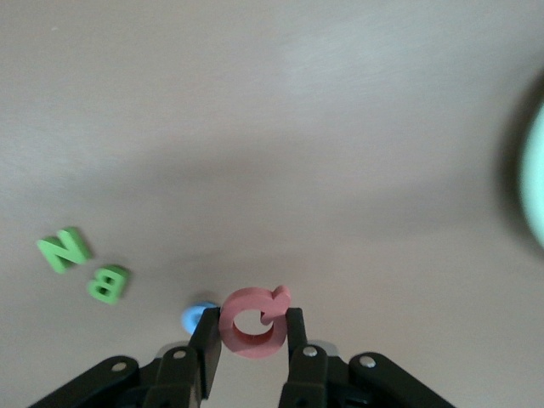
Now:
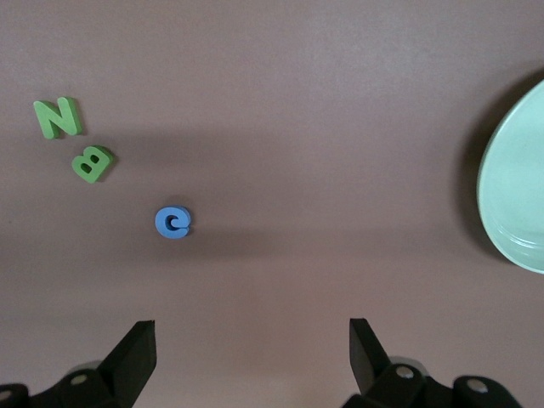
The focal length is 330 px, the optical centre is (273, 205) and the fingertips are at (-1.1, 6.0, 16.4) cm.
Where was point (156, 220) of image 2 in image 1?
[184, 321]
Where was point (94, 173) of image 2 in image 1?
[113, 293]
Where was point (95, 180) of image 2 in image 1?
[115, 299]
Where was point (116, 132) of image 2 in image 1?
[123, 247]
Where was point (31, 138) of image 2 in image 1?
[44, 275]
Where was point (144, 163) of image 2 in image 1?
[158, 270]
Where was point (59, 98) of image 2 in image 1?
[59, 231]
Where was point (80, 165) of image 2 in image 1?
[96, 289]
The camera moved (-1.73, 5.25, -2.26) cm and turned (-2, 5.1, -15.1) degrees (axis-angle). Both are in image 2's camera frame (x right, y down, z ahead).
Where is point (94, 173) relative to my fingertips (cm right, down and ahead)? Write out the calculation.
In image 1: (113, 293)
Lens distortion: small
Without the rotation = (113, 293) rotated by (2, -5.1, 15.1) degrees = (59, 235)
Disparity in y = 235 - 173 = 62 px
Pixels from centre = 235 - 205 = 30 px
Depth = (focal length * move down - pixels from centre * move ahead) / disparity = (330 * 5.25 - 30 * (-2.26)) / 62 = (1732.5 - (-67.8)) / 62 = 1800.3 / 62 = 29.0 cm
Right of the camera: about -15.9 cm
Down from the camera: about -2.8 cm
From the fingertips = (right, down, depth) - fingertips = (-15.9, -2.8, 29.0) - (-1.1, 6.0, 16.4) = (-14.8, -8.8, 12.6) cm
Between the fingers? no
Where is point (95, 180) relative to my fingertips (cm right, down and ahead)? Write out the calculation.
In image 1: (115, 299)
Lens distortion: small
Without the rotation = (115, 299) rotated by (2, -5.1, 15.1) degrees = (60, 241)
Disparity in y = 241 - 180 = 61 px
Pixels from centre = 241 - 205 = 36 px
Depth = (focal length * move down - pixels from centre * move ahead) / disparity = (330 * 5.25 - 36 * (-2.26)) / 61 = (1732.5 - (-81.36)) / 61 = 1813.86 / 61 = 29.7 cm
Right of the camera: about -16.2 cm
Down from the camera: about -2.2 cm
From the fingertips = (right, down, depth) - fingertips = (-16.2, -2.2, 29.7) - (-1.1, 6.0, 16.4) = (-15.1, -8.2, 13.3) cm
Between the fingers? no
